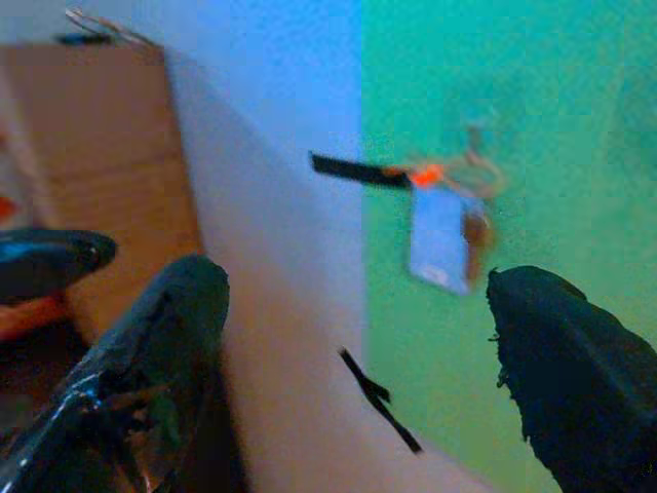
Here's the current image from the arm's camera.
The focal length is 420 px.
Q1. what is distance of the spot at (468, 207) to the camera
A1. Close to 280 mm.

Q2. the spot at (527, 143) or the spot at (166, 331) nearer to camera
A2. Looks like the spot at (166, 331).

Q3. Distance of the spot at (572, 350) from the lens?
A3. Somewhere near 71 mm.

Q4. Camera-to-spot at (542, 340) range?
A4. Its depth is about 78 mm.

